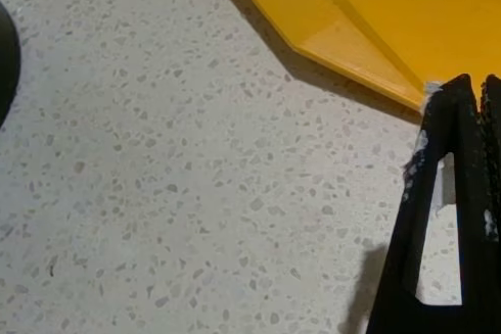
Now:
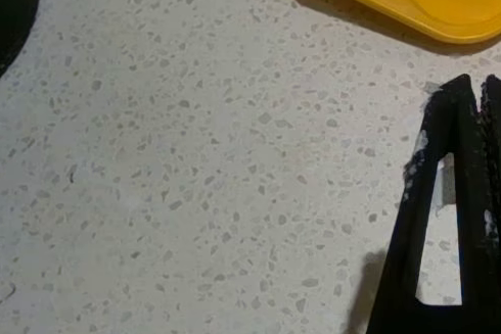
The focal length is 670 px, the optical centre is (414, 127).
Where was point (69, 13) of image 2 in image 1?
[51, 87]
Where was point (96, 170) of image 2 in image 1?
[78, 262]
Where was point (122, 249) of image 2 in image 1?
out of view
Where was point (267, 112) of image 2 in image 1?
[259, 198]
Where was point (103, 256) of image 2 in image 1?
out of view
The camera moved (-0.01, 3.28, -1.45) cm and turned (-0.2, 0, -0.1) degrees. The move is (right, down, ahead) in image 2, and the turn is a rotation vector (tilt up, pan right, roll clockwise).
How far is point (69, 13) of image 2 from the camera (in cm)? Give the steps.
Match in image 1: (51, 87)
Lens distortion: small
Corrected for the turn = (51, 87) rotated by (0.2, 0, 0.1) degrees = (51, 84)
Parallax in y = 84 − 13 = 71 px
Pixels from centre = 84 − 127 = -43 px
Depth = (focal length × move down − pixels from centre × move ahead) / parallax = (670 × 3.28 − (-43) × (-1.45)) / 71 = (2197.6 − 62.35) / 71 = 2135.25 / 71 = 30.1 cm
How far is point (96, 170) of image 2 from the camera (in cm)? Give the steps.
Match in image 1: (78, 262)
Lens distortion: small
Corrected for the turn = (78, 262) rotated by (0.2, 0, 0.1) degrees = (78, 259)
Parallax in y = 259 − 170 = 89 px
Pixels from centre = 259 − 127 = 132 px
Depth = (focal length × move down − pixels from centre × move ahead) / parallax = (670 × 3.28 − 132 × (-1.45)) / 89 = (2197.6 − (-191.4)) / 89 = 2389 / 89 = 26.8 cm
